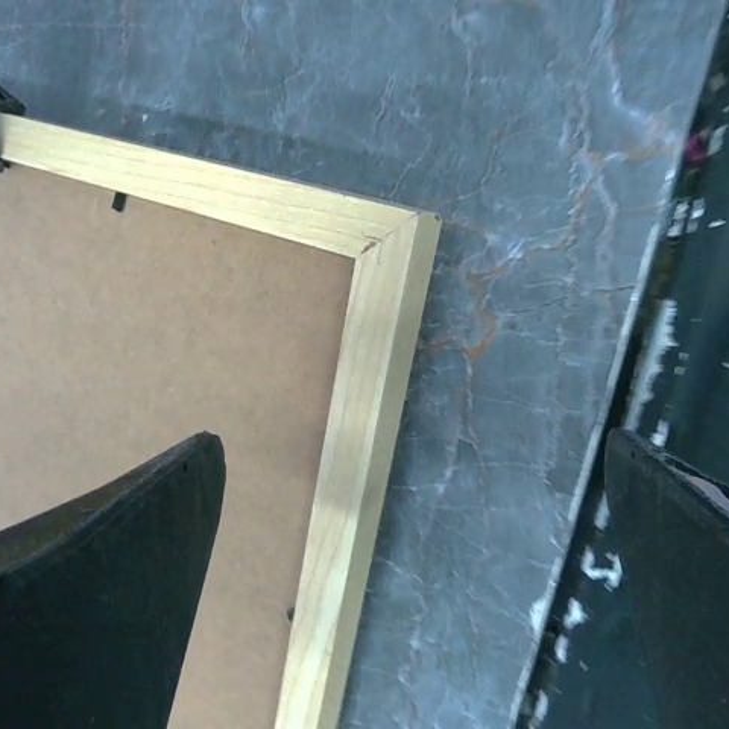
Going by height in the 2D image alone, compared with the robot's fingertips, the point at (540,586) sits lower.
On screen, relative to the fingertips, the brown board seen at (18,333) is higher.
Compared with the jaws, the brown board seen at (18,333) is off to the left.
